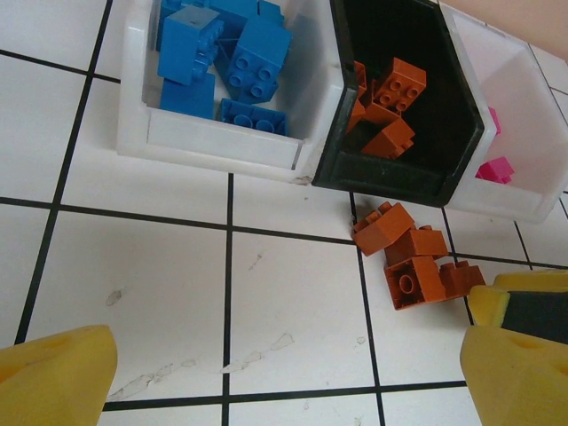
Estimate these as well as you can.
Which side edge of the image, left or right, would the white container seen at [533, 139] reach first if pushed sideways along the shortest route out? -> right
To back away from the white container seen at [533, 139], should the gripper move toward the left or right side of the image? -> left
